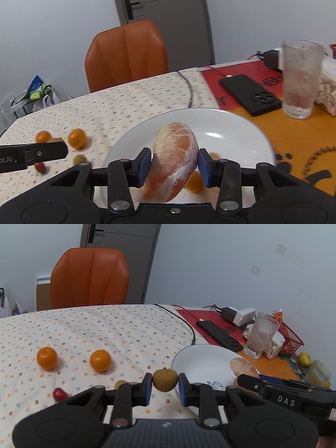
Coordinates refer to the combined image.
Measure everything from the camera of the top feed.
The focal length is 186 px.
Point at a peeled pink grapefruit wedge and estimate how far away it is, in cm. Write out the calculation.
Pixel: (174, 162)
Opposite edges: (152, 159), (193, 173)
Span in pixels = √((193 - 152)² + (173 - 159)²) = 43 px
Physical span ≈ 3.0 cm
Depth = focal length · physical span / span in pixels = 186 · 3.0 / 43 = 13.0 cm
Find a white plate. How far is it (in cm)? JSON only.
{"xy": [225, 127], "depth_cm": 26.1}
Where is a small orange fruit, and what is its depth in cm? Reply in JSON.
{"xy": [195, 182], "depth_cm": 19.8}
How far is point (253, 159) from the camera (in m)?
0.205
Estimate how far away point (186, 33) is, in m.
1.826
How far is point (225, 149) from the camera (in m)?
0.243
